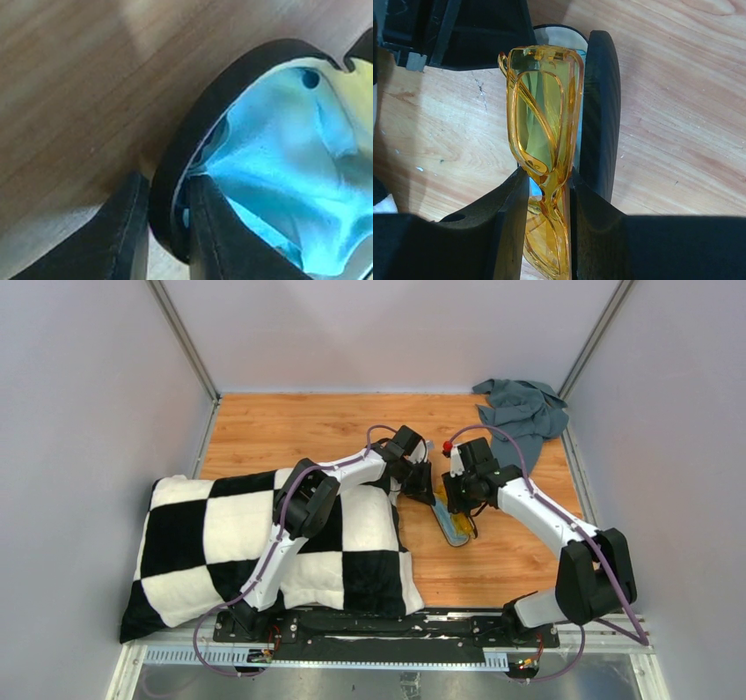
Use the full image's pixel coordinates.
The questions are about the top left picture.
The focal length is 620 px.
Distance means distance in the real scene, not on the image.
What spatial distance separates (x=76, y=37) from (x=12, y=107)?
0.72 inches

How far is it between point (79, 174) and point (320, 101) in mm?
64

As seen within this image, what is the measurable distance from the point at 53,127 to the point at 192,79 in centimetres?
3.9

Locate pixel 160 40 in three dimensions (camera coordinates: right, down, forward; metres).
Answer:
(-0.006, -0.022, 0.136)

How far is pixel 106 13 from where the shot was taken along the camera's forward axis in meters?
0.123

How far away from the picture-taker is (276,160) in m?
0.152

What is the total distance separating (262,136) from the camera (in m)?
0.149

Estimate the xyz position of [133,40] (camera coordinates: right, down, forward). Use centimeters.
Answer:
(-1.1, -2.1, 13.1)

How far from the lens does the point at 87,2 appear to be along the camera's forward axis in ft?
0.387

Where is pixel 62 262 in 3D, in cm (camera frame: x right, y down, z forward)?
(-1.8, 1.7, 8.8)

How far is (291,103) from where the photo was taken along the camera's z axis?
0.503 feet

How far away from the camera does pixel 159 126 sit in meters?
0.150

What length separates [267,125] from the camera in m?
0.149

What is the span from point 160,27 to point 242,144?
3.3cm

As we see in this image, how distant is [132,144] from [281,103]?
0.038 metres

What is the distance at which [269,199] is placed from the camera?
15.5cm

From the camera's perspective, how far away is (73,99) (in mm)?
127
